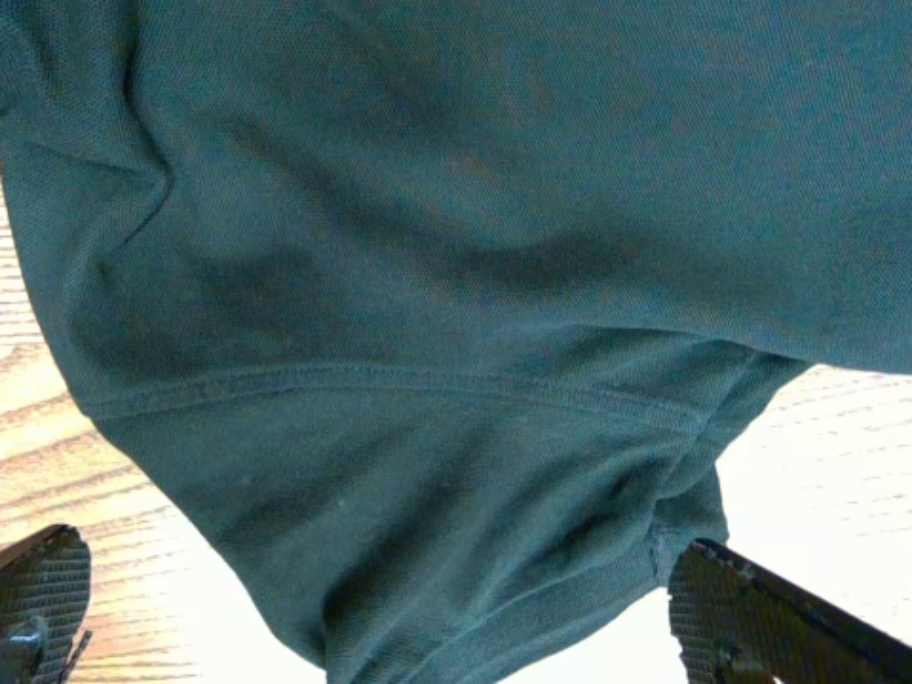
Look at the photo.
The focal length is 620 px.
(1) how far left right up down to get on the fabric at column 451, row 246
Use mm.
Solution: 19 mm to the right, then 21 mm up.
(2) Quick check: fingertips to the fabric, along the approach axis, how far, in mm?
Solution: 96 mm.
